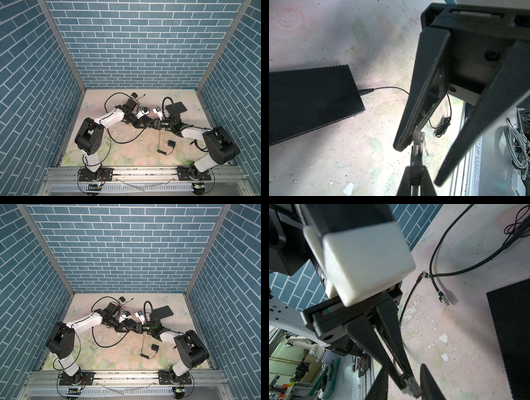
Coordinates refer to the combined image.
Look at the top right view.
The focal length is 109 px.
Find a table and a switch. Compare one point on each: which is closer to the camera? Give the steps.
Table: at (364, 161), depth ~ 17.2 cm
Switch: at (310, 103), depth ~ 12.6 cm
Comparison: 12.6 < 17.2
Closer: switch
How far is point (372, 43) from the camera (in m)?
0.213
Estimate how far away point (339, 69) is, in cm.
14.9
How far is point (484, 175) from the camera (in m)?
0.375
